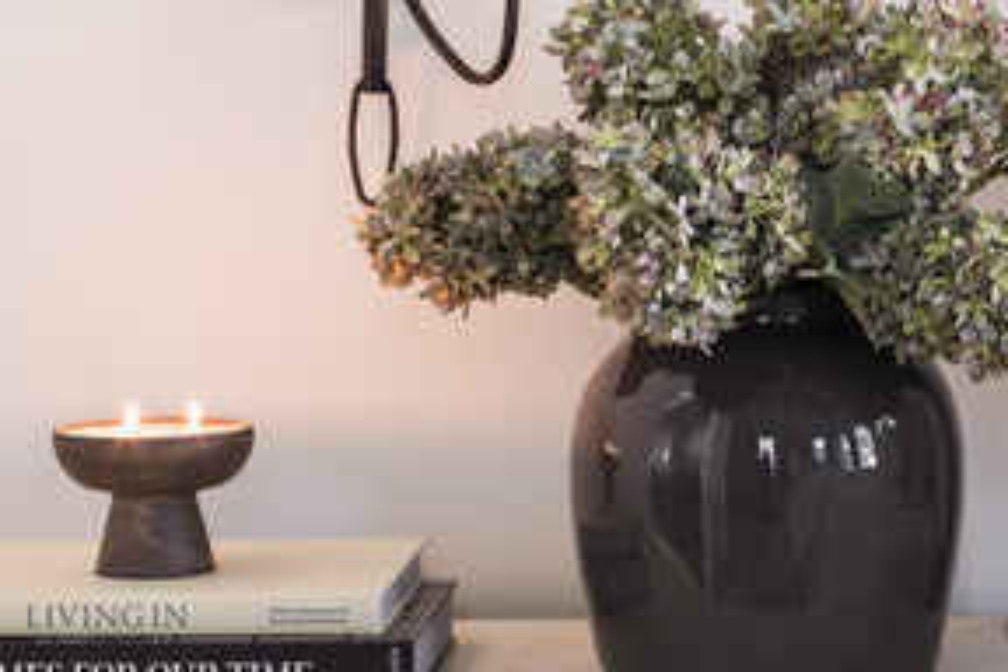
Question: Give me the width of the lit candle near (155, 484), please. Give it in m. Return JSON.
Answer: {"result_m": 0.1}

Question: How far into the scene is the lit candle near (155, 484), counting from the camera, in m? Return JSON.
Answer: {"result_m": 2.2}

